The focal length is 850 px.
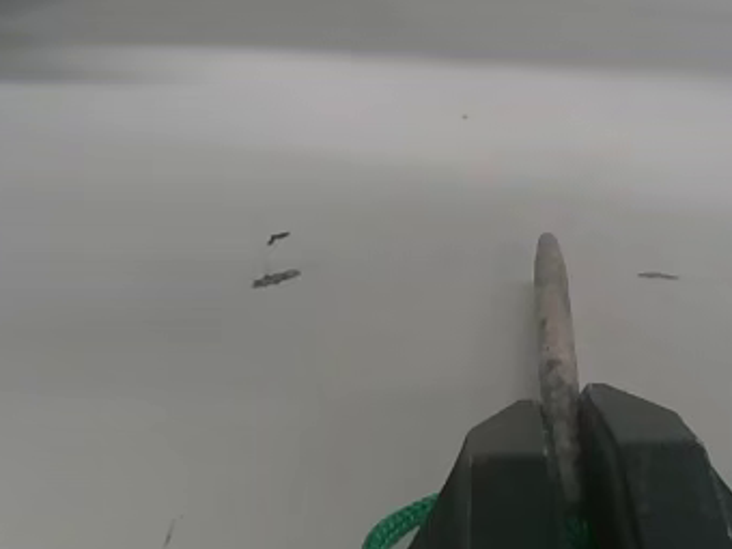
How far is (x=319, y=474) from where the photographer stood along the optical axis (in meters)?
0.113

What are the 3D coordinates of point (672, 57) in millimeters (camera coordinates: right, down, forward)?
(68, -48, 185)

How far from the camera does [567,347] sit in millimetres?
109

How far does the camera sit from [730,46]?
18.7 centimetres

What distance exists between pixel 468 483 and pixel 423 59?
132mm

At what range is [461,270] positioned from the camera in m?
0.138

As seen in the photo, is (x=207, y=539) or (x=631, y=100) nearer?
(x=207, y=539)

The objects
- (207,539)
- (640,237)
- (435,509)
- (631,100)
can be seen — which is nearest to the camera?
(435,509)

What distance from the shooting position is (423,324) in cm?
13.1

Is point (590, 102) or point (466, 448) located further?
point (590, 102)

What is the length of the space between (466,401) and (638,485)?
5.1 centimetres

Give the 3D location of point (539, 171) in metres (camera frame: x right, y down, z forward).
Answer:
(0.032, -0.019, 0.156)

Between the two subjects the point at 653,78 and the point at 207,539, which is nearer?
the point at 207,539

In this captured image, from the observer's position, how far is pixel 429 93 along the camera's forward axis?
0.584 feet

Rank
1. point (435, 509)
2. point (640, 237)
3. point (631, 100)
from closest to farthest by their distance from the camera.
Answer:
point (435, 509)
point (640, 237)
point (631, 100)

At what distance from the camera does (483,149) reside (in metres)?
0.162

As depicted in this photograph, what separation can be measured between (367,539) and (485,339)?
1.45 inches

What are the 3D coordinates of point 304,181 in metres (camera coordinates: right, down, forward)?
(-0.011, -0.017, 0.159)

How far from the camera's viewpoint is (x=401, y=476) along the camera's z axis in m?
0.111

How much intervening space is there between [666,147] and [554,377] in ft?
0.249

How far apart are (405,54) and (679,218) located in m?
0.075

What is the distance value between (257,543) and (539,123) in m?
0.100

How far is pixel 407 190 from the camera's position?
0.508 feet
